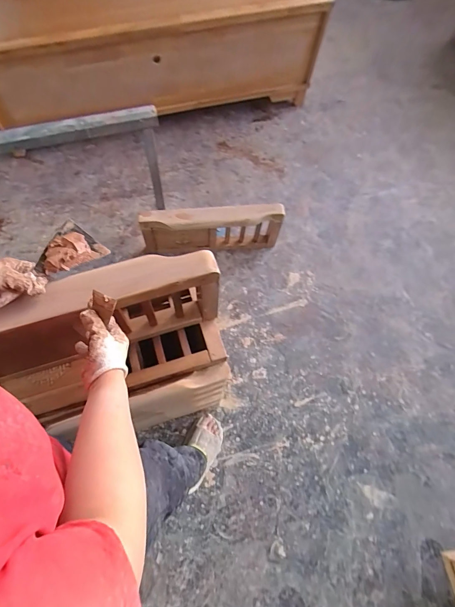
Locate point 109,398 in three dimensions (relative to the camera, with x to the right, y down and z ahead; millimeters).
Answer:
(-154, 123, 417)

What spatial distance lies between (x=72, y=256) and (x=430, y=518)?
134.9cm

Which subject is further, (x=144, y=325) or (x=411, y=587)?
(x=411, y=587)

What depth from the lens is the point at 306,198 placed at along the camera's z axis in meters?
1.592

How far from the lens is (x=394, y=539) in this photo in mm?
1088

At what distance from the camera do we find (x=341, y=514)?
43.57 inches

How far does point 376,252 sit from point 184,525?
51.52 inches

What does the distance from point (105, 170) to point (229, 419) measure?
1283mm

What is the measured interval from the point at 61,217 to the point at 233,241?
2.683ft

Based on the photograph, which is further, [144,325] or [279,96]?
[279,96]

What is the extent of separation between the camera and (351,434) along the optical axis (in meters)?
1.207

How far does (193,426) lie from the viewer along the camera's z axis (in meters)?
1.135

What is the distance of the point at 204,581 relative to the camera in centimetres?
101.6

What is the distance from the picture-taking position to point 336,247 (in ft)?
4.956

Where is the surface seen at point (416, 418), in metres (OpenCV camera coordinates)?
(0.683, 0.415, 1.248)

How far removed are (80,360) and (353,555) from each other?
3.406ft

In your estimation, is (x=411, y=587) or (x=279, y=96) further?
(x=279, y=96)

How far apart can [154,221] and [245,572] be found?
1.209m

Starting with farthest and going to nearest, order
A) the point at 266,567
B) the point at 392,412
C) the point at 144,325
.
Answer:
the point at 392,412
the point at 266,567
the point at 144,325

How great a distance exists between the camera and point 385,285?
1427mm

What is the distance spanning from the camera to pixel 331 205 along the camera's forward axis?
1.590m

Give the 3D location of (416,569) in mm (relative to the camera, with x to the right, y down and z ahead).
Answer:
(576, 818, 1064)

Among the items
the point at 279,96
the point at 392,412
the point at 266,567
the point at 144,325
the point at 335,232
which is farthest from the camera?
the point at 279,96
